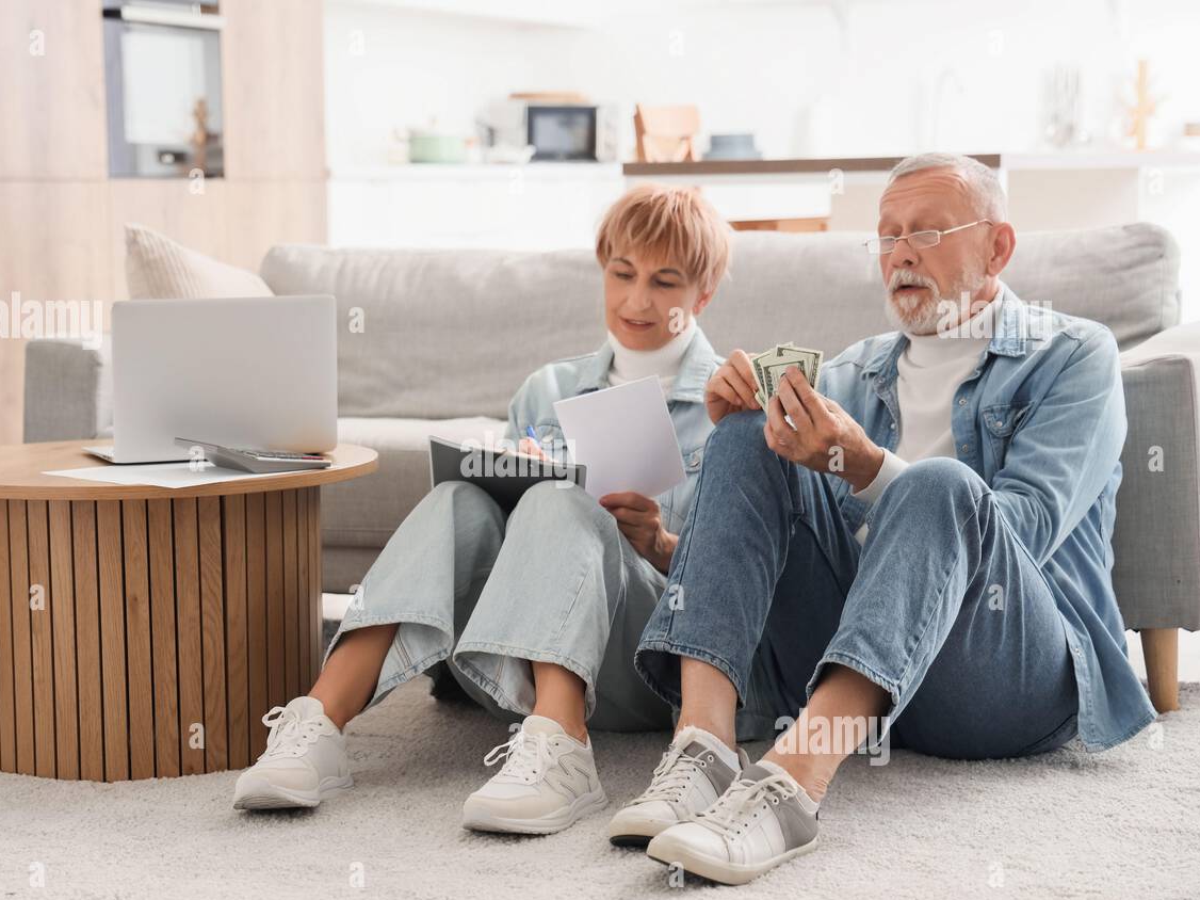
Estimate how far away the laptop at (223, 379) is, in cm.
200.2
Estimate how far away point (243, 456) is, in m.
1.978
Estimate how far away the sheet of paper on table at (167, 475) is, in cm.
194.3
